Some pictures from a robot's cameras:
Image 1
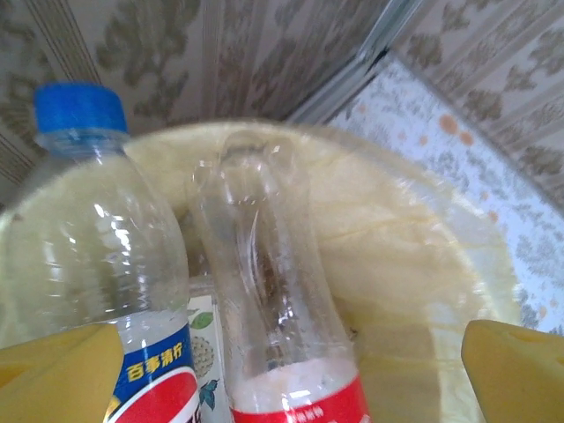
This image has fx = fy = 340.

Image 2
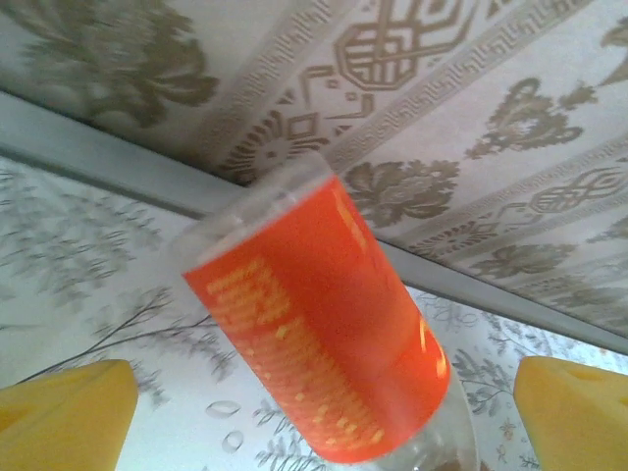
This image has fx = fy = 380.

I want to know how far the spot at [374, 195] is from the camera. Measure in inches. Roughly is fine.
Along the camera's viewing axis, the spot at [374, 195] is 8 inches out.
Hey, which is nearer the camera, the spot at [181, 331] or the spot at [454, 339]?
Weighing the spot at [181, 331] against the spot at [454, 339] for camera distance, the nearer is the spot at [181, 331].
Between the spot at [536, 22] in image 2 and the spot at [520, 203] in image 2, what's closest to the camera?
Comparing how far the spot at [536, 22] in image 2 and the spot at [520, 203] in image 2 are from the camera, the nearer is the spot at [536, 22] in image 2.
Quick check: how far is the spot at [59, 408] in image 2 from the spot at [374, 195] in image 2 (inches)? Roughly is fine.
The spot at [374, 195] in image 2 lies at a distance from the spot at [59, 408] in image 2 of about 7 inches.
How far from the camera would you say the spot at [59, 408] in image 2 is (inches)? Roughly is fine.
From the lens, the spot at [59, 408] in image 2 is about 3 inches away.
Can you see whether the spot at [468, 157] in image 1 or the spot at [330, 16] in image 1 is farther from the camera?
Of the spot at [468, 157] in image 1 and the spot at [330, 16] in image 1, the more distant from the viewpoint is the spot at [468, 157] in image 1.
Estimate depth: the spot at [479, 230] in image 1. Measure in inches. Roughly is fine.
The camera is separated from the spot at [479, 230] in image 1 by 8 inches.
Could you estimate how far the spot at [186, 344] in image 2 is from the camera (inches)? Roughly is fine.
From the look of it, the spot at [186, 344] in image 2 is 5 inches from the camera.
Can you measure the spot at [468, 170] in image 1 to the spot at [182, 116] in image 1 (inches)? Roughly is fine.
The distance from the spot at [468, 170] in image 1 to the spot at [182, 116] in image 1 is 19 inches.
